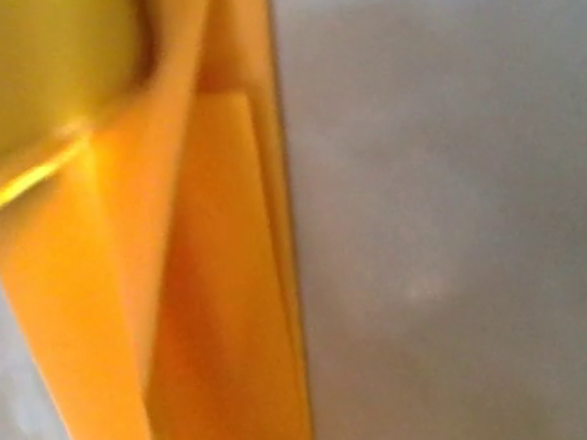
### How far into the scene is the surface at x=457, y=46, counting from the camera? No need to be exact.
About 6 centimetres.

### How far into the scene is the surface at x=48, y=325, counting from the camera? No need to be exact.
About 13 centimetres.

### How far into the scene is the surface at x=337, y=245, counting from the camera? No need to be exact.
About 8 centimetres.

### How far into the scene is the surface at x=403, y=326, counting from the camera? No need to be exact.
About 7 centimetres.

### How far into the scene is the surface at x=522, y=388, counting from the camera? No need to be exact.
About 6 centimetres.

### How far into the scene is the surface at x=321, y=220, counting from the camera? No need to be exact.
About 8 centimetres.

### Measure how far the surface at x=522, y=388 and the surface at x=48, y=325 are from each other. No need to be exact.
About 10 centimetres.

